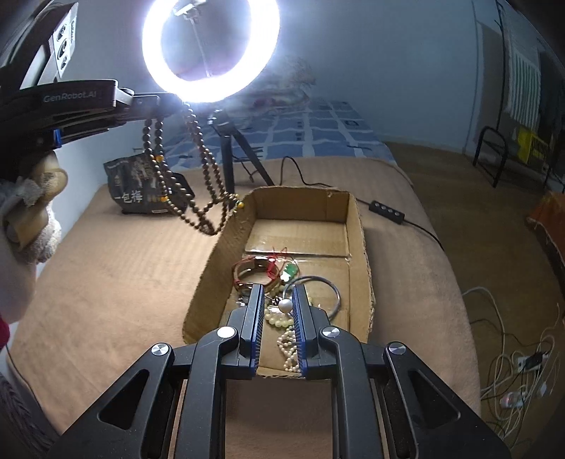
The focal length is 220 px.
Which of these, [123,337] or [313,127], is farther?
[313,127]

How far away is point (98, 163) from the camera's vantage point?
22.67 inches

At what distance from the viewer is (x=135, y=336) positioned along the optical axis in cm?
23.5

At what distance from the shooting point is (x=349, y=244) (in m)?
0.303

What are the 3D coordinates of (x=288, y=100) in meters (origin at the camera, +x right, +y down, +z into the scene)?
(0.055, -0.675, 0.943)

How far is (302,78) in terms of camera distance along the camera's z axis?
0.834 metres

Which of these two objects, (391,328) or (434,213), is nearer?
(391,328)

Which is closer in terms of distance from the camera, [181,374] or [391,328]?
[181,374]

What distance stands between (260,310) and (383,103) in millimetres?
1697

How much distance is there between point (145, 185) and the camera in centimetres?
40.7

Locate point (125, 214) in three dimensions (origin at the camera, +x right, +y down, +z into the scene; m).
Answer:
(-0.399, -0.052, 0.468)

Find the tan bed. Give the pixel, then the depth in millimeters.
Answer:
(117,268), 334 millimeters

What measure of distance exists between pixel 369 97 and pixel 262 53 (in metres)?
1.415

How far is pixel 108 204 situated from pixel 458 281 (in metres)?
1.205

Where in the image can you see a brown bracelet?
(253, 270)

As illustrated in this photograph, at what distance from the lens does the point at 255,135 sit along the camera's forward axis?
0.787 m

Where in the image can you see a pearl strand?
[288, 344]

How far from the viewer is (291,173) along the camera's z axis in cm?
49.4

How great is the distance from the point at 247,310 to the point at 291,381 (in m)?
0.158

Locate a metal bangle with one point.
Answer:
(335,291)

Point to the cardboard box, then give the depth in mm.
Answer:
(357, 226), 272 mm

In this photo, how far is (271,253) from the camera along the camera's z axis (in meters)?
0.315
